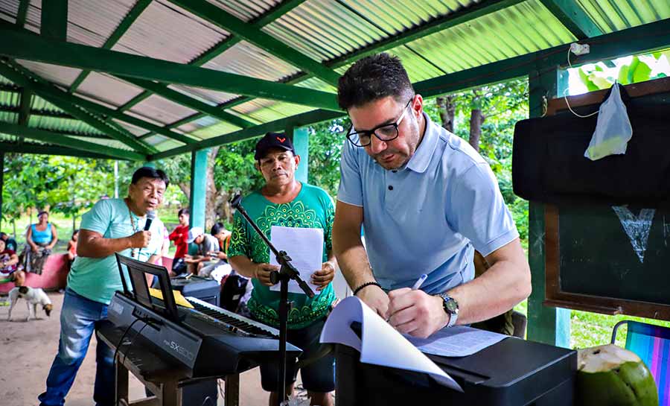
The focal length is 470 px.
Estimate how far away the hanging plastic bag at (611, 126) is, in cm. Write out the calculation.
Edge pixels: (618, 83), (592, 160)
Real span ≈ 39.4 cm
Apparent span = √((618 - 592)² + (160 - 83)²) = 81 px
Depth = focal length × real span / apparent span = 470 × 39.4 / 81 = 228.6 cm
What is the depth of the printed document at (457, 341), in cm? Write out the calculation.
Edge pixels: (405, 336), (508, 336)
Real span ≈ 20.6 cm
Apparent span = 508 - 405 = 103 px
Depth = focal length × real span / apparent span = 470 × 20.6 / 103 = 94.0 cm
